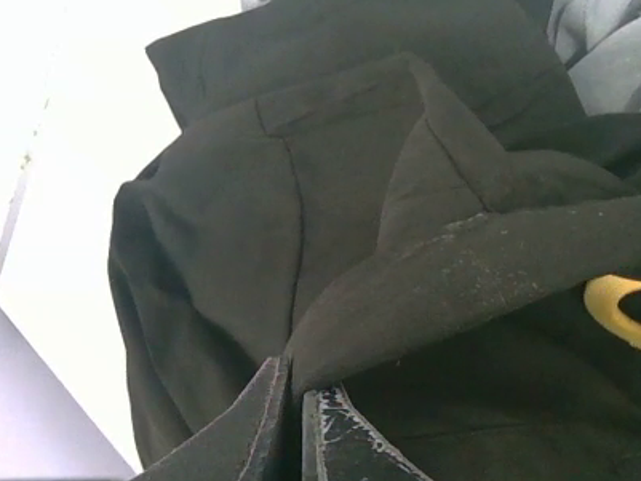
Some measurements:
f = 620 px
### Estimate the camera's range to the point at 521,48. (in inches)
It's about 10.4 in away.

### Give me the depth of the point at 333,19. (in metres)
Close to 0.306 m.

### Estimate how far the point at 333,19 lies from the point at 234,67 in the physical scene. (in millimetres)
It comes to 64 mm.

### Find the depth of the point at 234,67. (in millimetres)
339 mm.

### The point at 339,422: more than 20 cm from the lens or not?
No

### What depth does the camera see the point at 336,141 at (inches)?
10.6 in or so.

